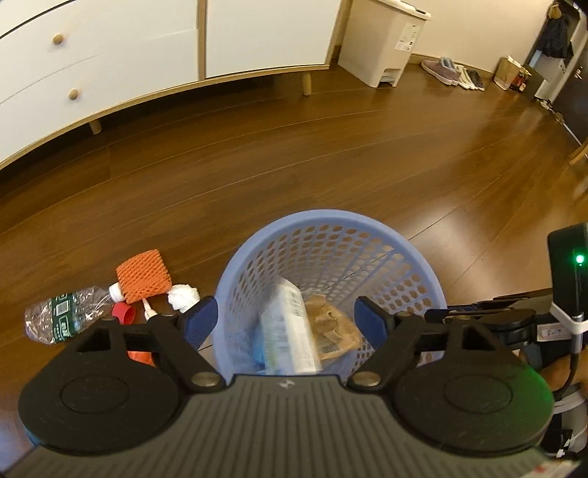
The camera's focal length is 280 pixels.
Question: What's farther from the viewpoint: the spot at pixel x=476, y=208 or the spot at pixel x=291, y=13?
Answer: spot at pixel x=476, y=208

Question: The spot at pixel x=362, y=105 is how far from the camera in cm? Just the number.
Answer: 85.6

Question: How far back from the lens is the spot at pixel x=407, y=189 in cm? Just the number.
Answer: 65.8

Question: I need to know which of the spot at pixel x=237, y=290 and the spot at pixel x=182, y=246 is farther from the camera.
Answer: spot at pixel x=182, y=246

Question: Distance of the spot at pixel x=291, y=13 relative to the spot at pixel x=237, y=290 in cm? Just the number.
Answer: 65.3

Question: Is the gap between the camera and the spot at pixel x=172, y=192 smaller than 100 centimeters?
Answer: Yes.

